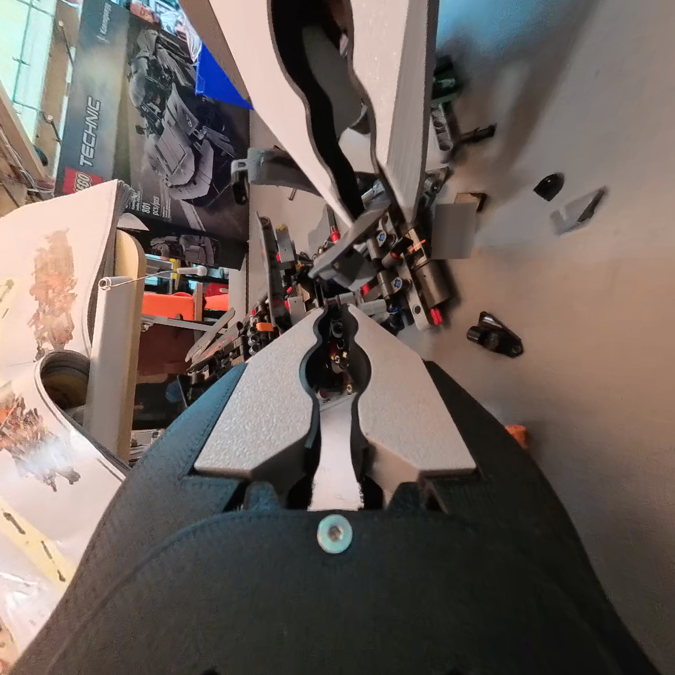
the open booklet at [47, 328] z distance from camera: 11.0 in
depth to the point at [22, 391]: 8.4 in
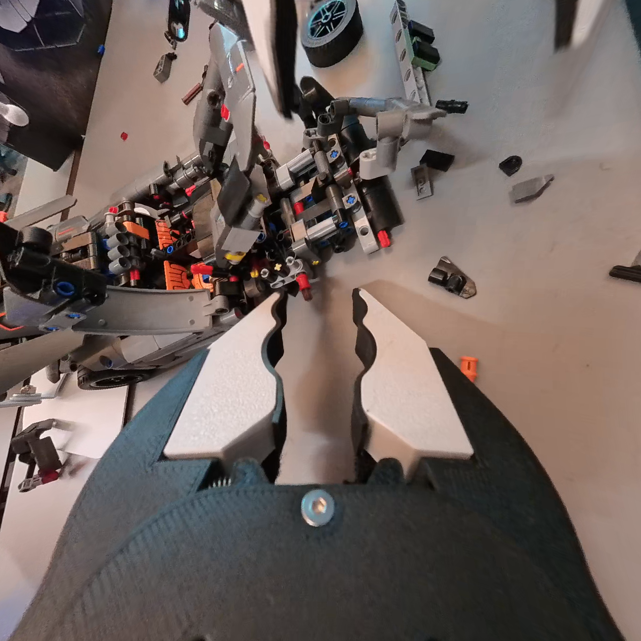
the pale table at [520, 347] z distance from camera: 4.6 in
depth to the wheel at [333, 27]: 7.2 in
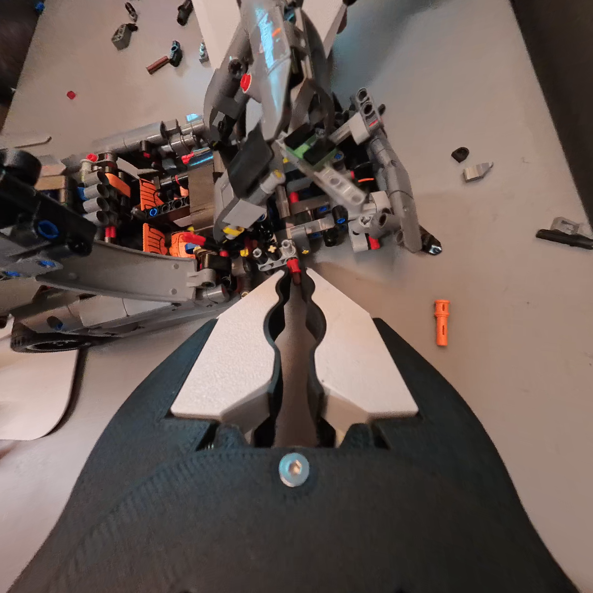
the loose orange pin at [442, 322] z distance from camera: 5.2 in
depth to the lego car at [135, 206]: 5.9 in
